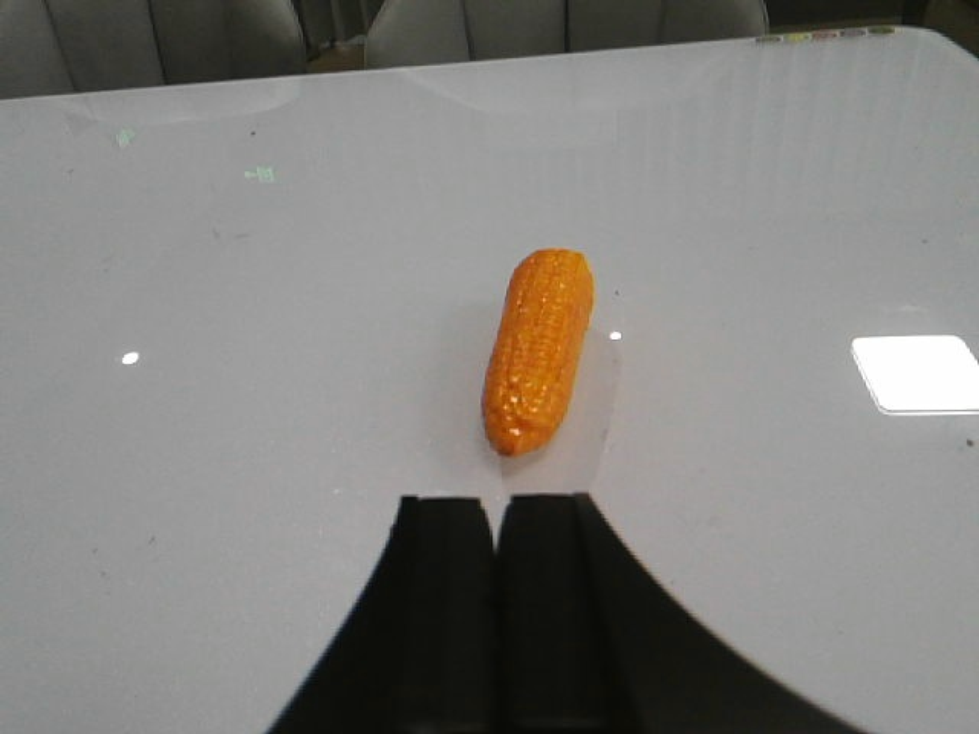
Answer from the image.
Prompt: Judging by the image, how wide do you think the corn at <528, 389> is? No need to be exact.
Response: 4 cm.

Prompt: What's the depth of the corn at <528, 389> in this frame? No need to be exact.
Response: 32 cm.

